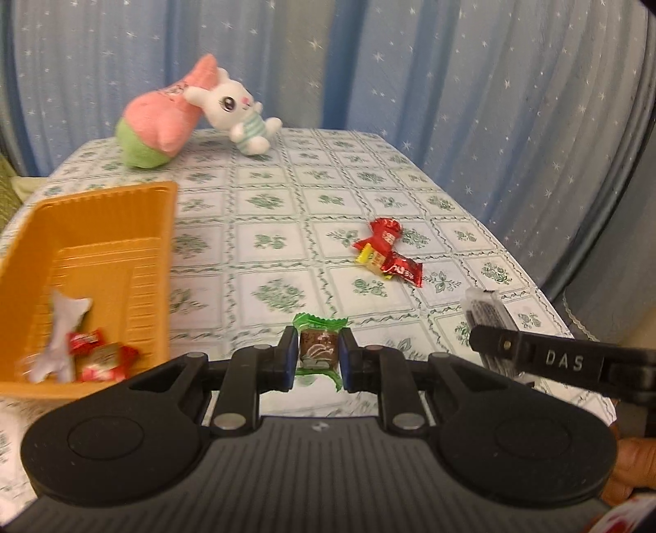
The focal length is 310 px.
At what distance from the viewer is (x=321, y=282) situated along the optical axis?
13.10 inches

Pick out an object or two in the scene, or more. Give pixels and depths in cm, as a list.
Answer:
- green-wrapped candy [319, 349]: 13.4 cm
- orange tray [107, 263]: 30.1 cm

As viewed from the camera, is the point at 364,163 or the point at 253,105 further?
the point at 364,163

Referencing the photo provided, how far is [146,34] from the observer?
1.935 feet

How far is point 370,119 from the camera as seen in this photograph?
2.621ft

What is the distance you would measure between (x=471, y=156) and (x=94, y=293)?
98.1 centimetres

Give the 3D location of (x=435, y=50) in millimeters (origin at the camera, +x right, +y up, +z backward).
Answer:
(328, 592, -672)

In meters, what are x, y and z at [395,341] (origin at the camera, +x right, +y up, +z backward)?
(0.074, -0.080, -0.284)

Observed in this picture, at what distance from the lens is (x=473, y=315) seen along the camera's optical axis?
0.697 ft

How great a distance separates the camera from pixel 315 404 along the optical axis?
0.746ft

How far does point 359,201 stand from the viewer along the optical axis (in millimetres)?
472

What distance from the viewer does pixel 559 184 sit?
87.6 centimetres

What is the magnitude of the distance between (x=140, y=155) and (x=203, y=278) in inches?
11.66

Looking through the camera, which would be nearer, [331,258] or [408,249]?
[331,258]

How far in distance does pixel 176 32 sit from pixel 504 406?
40.58 inches

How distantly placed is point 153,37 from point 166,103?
46.3 cm

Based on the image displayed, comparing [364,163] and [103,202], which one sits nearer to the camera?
[103,202]

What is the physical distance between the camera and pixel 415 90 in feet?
2.454
